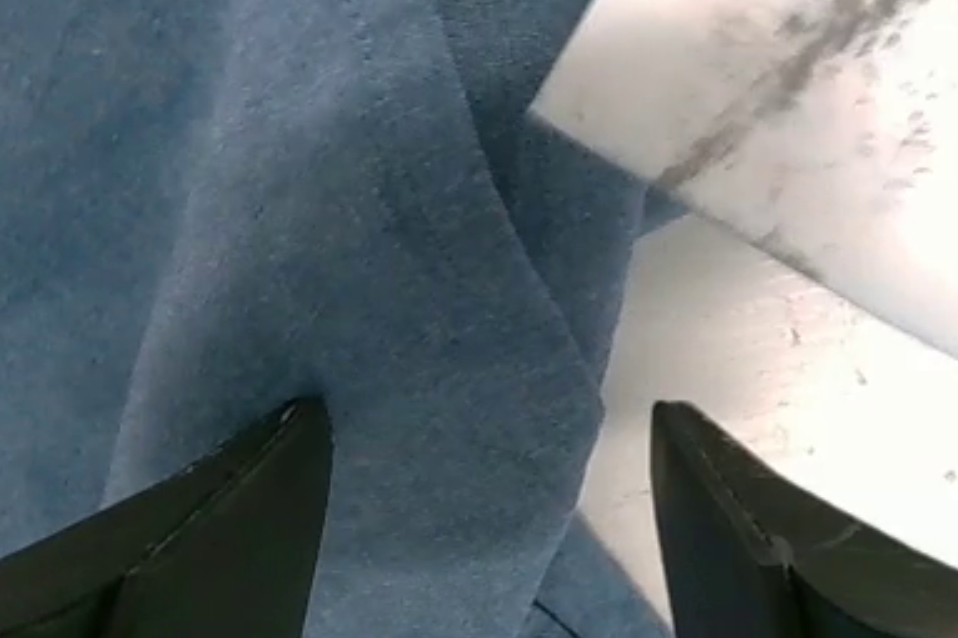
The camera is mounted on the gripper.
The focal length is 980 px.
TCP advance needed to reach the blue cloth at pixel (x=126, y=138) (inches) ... 1.6
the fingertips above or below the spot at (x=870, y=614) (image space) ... above
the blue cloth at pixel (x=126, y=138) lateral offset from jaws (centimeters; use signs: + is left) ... 5.8
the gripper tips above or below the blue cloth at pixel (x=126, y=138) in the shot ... below
